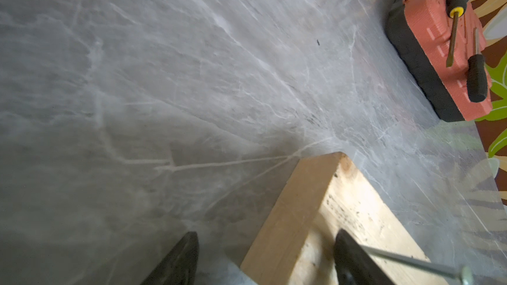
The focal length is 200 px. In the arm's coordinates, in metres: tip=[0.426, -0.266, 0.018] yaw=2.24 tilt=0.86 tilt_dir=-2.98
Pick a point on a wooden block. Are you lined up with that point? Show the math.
Wooden block: pixel (303, 232)
Going straight down, the gripper lands at: (243, 233)
Offset right in the picture ~ 0.016 m
Offset up in the picture ~ 0.005 m
Picture right, in the arm's axes = (cos(yaw), sin(yaw)) = (cos(2.24), sin(2.24)) = (-0.620, 0.784)
Picture up, in the arm's axes = (-sin(yaw), cos(yaw)) = (-0.784, -0.620)
Move = offset right * picture right + offset up * picture up = 0.016 * (-0.620, 0.784) + 0.005 * (-0.784, -0.620) = (-0.014, 0.009) m
Target = tip + move = (0.426, -0.266) + (-0.014, 0.009) = (0.412, -0.257) m
Length of the move = sqrt((-0.014)**2 + 0.009**2) = 0.017 m
Lined up (within 0.02 m)? 0.017 < 0.02, so yes
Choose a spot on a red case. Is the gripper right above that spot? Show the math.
Red case: pixel (431, 47)
Going straight down, the gripper lands at: (243, 233)
Offset right in the picture ~ 0.250 m
Offset up in the picture ~ 0.191 m
Picture right, in the arm's axes = (cos(yaw), sin(yaw)) = (cos(2.24), sin(2.24)) = (-0.620, 0.784)
Picture up, in the arm's axes = (-sin(yaw), cos(yaw)) = (-0.784, -0.620)
Move = offset right * picture right + offset up * picture up = 0.250 * (-0.620, 0.784) + 0.191 * (-0.784, -0.620) = (-0.305, 0.078) m
Target = tip + move = (0.426, -0.266) + (-0.305, 0.078) = (0.121, -0.188) m
Length of the move = sqrt((-0.305)**2 + 0.078**2) = 0.315 m
Lined up (within 0.02 m)? 0.315 >= 0.02, so no
